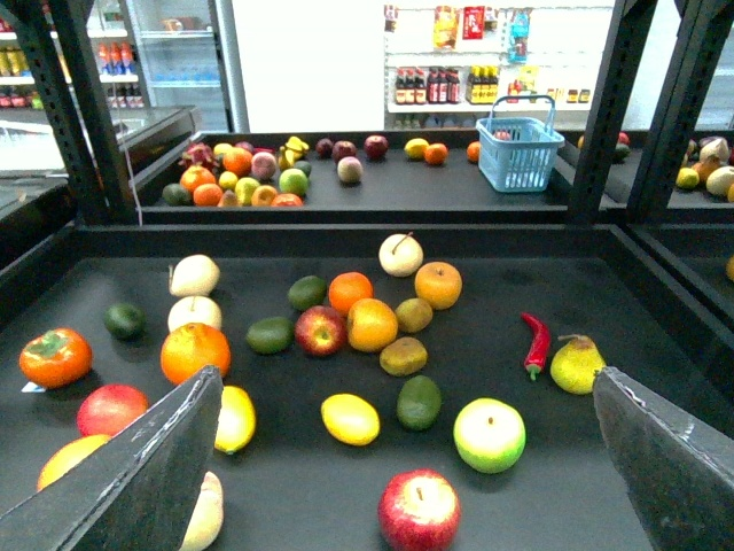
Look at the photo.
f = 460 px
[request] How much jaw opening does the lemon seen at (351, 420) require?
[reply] 80 mm.
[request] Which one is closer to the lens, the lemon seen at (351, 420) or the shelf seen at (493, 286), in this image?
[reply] The lemon.
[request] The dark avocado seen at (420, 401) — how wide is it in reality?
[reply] 56 mm.
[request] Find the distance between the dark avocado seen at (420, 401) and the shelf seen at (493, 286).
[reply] 378 mm.
